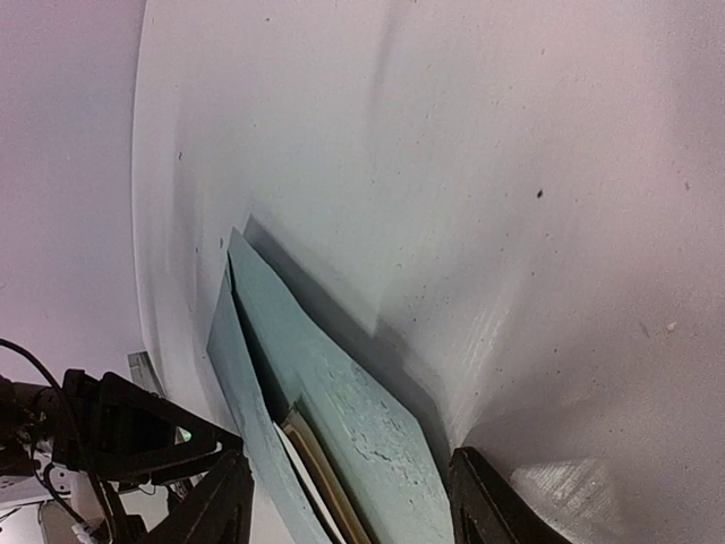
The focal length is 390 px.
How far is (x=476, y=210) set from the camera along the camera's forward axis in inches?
3.31

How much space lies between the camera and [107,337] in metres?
0.572

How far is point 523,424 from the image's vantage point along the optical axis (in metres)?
0.081

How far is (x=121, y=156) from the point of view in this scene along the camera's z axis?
1.535 ft

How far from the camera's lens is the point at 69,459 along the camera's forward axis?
0.171 m

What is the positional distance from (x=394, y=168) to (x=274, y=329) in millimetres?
94

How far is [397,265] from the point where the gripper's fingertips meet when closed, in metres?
0.057

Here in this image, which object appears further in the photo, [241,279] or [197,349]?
[197,349]

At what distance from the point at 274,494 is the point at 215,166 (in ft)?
0.645

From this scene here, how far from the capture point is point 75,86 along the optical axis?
38.1cm

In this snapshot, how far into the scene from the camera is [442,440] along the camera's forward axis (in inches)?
4.01

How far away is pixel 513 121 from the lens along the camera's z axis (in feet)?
0.238

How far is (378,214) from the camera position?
0.358 feet

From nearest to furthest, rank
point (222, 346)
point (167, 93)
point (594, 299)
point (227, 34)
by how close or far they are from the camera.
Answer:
1. point (594, 299)
2. point (227, 34)
3. point (222, 346)
4. point (167, 93)

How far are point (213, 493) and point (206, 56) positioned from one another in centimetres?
23.1

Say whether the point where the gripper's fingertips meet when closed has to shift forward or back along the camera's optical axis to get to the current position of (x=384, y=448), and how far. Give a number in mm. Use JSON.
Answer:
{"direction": "forward", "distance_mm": 28}

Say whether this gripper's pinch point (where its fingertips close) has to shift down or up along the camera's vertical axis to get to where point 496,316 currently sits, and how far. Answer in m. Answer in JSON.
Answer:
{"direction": "up", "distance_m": 0.042}

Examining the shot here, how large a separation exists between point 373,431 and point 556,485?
6.5cm

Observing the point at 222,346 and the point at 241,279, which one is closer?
the point at 241,279

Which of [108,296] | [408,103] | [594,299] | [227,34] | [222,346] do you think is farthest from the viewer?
[108,296]

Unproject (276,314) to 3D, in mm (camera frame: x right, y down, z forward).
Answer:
(-33, 17, 161)

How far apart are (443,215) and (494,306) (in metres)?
0.025

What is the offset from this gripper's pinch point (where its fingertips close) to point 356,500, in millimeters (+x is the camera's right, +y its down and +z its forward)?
(1, 40, 46)

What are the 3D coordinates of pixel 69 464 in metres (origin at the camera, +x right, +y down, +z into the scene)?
(-0.170, 0.114, 0.170)

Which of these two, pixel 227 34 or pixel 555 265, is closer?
pixel 555 265

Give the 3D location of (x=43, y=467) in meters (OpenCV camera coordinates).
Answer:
(-0.219, 0.137, 0.189)

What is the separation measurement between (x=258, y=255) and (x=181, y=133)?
0.495ft
